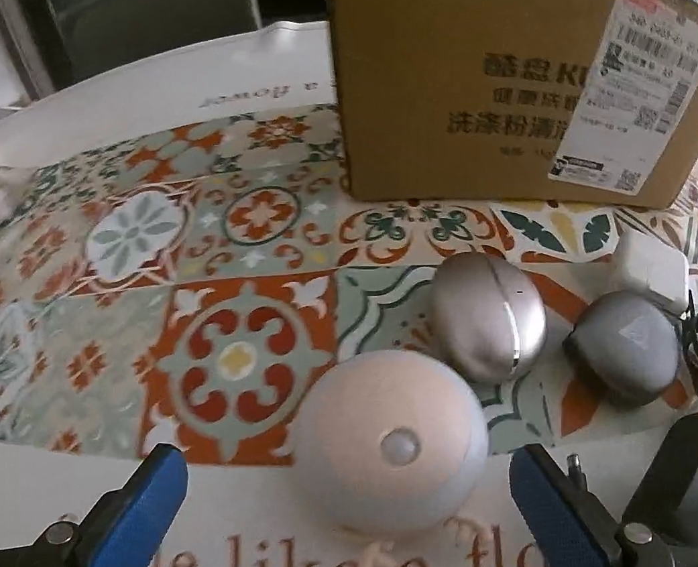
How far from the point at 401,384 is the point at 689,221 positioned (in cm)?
27.4

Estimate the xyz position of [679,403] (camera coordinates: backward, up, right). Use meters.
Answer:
(-0.154, -0.055, 0.170)

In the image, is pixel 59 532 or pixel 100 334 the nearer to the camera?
pixel 59 532

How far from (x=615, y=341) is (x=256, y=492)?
16.6 cm

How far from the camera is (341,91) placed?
0.19m

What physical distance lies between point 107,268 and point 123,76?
1.454 ft

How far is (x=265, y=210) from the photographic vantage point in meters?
0.26

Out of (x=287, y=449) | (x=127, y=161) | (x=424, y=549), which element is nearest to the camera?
(x=424, y=549)

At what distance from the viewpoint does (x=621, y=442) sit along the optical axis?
0.484ft

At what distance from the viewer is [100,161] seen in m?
0.34

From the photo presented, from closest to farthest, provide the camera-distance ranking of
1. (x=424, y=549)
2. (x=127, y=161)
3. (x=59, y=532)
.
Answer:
1. (x=59, y=532)
2. (x=424, y=549)
3. (x=127, y=161)

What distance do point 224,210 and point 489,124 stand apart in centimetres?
17.0

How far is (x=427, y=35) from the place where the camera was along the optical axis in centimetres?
16.4

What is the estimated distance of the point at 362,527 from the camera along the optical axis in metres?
0.12

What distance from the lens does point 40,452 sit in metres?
0.16

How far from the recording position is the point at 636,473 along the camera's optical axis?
13.7 centimetres

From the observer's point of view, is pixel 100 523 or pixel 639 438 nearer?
pixel 100 523

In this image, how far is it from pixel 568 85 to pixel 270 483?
0.780 ft

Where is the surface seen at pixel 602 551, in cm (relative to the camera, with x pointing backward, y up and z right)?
(-5.6, -5.0, 5.0)

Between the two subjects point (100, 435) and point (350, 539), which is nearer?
point (350, 539)

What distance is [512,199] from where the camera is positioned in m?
0.25

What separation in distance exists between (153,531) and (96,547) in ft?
0.08

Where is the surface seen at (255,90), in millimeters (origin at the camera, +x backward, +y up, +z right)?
(-381, 199, -94)
